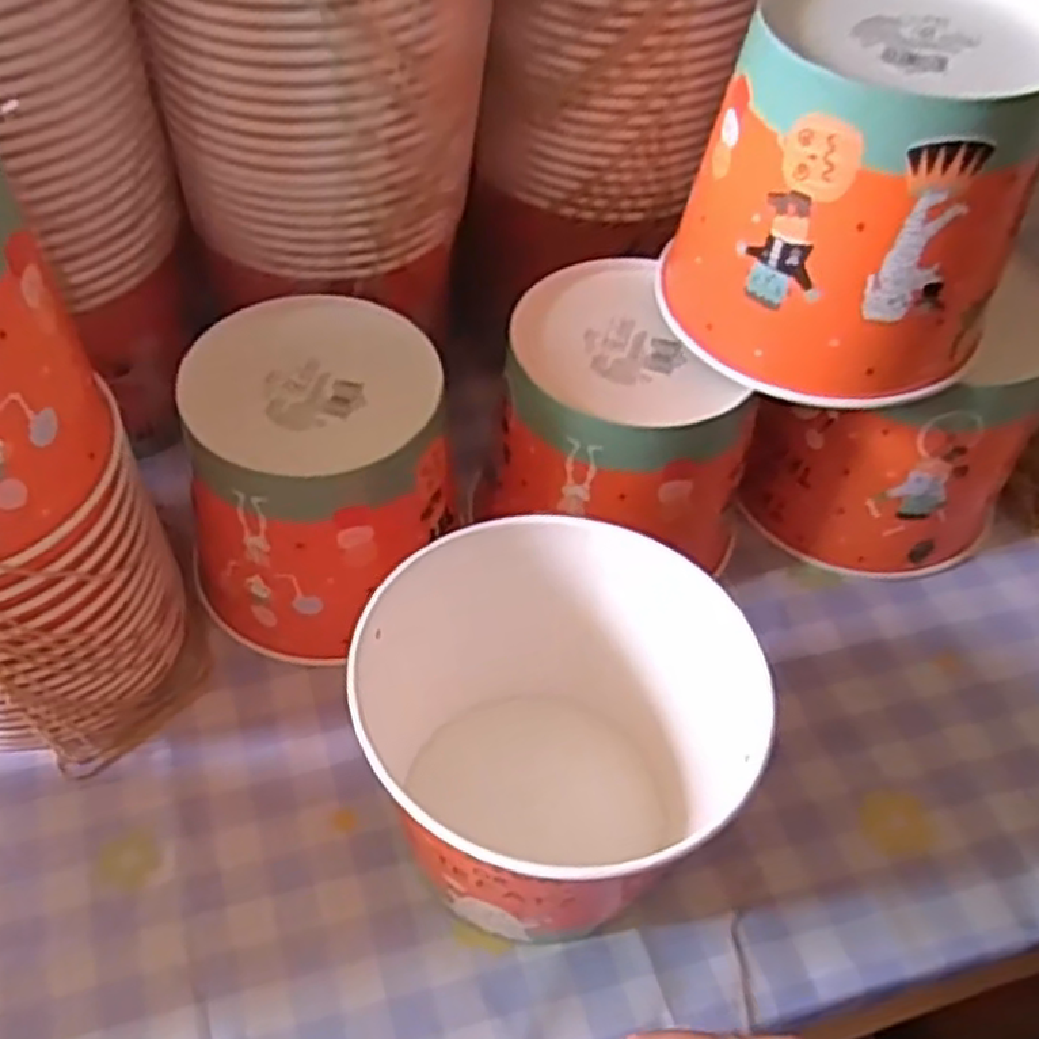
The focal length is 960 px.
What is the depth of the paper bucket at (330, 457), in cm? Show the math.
Edges: (321, 295), (321, 665)
Actual size: about 20.0 cm
Size in the image = 665 - 295 = 370 px
Depth = focal length * actual size / size in the image = 960 * 20.0 / 370 = 51.9 cm
